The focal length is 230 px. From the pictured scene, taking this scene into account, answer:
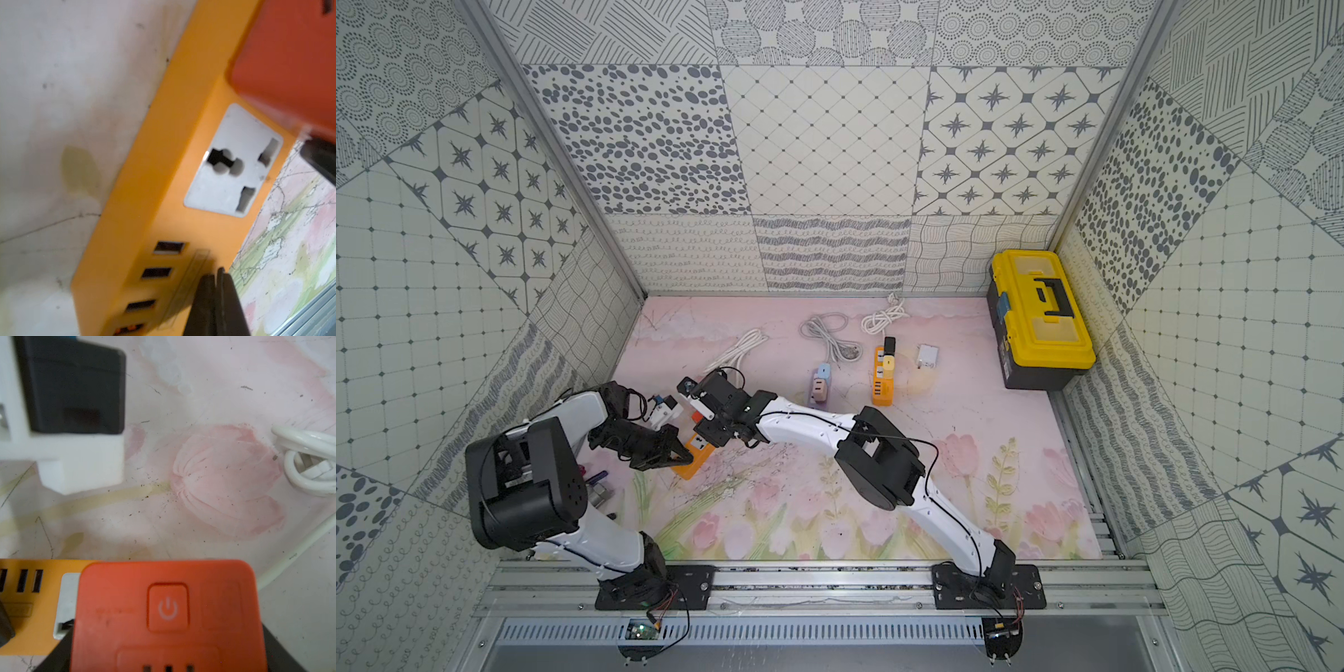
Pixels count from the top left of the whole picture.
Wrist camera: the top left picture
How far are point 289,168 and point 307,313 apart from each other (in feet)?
0.788

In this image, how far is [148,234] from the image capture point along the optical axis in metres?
0.074

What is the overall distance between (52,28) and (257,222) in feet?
0.465

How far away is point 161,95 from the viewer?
0.280 ft

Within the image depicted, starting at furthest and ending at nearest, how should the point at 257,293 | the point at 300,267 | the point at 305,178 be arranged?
the point at 300,267 > the point at 257,293 > the point at 305,178

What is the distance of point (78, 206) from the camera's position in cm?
9.5

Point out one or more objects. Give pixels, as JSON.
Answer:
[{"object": "orange plastic power strip", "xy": [138, 206]}]

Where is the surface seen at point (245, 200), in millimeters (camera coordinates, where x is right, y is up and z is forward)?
(29, -11, 85)

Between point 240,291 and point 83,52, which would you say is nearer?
point 83,52

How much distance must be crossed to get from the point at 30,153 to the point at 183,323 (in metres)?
0.080

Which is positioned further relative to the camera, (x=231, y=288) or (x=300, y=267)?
(x=300, y=267)

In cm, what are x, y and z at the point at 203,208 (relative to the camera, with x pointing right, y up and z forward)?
(1.2, -1.2, 7.8)

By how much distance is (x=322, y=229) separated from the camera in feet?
0.679

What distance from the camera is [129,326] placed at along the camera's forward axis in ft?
0.285

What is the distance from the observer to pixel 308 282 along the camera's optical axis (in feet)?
0.791

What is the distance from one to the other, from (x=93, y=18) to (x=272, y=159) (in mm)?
72

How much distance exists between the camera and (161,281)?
0.271 ft

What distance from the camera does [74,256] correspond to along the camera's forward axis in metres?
0.103
